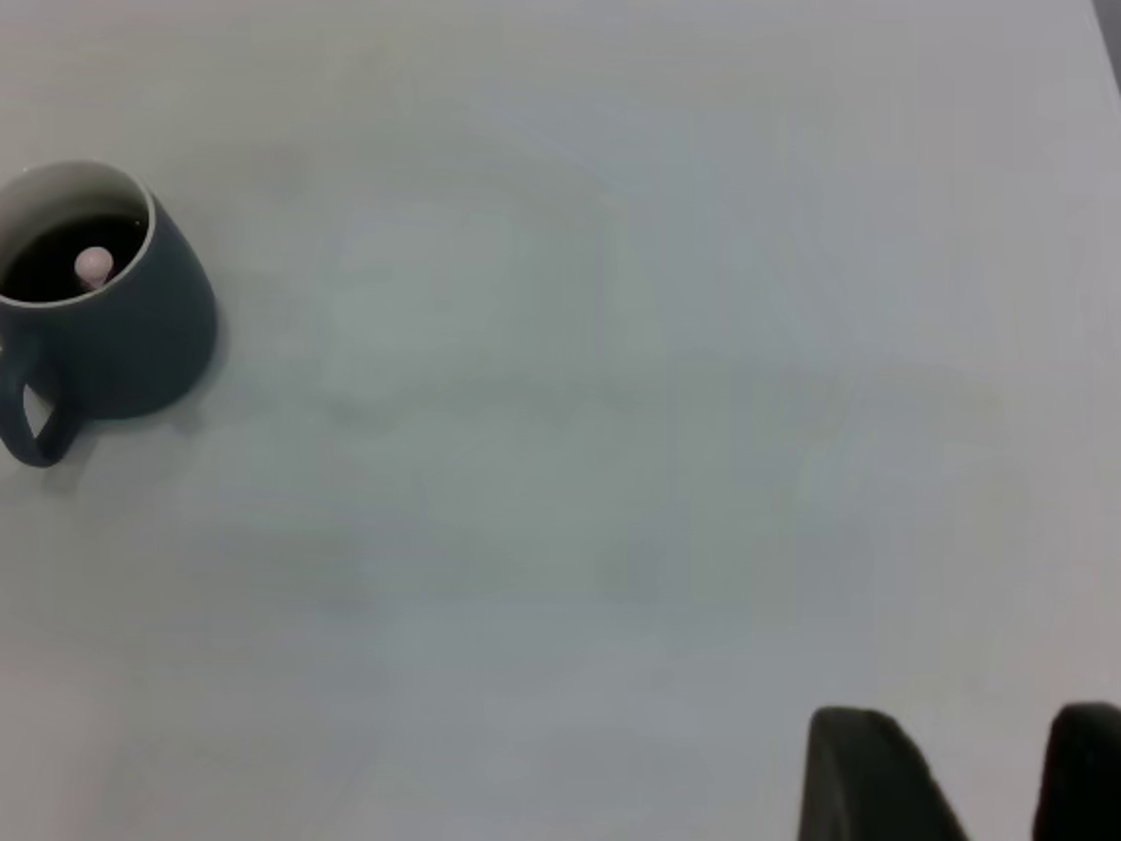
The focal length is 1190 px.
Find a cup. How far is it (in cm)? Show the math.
Pixel: (116, 351)
Opposite edges: (14, 181), (133, 416)
Apparent span = √((133 - 14)² + (416 - 181)²) = 263 px
Physical span ≈ 11.3 cm
Depth = focal length · physical span / apparent span = 1190 · 11.3 / 263 = 51.1 cm
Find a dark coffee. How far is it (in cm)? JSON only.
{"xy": [42, 277], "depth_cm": 52.8}
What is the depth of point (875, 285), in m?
0.591
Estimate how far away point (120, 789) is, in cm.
47.3
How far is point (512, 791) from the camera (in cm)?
47.2
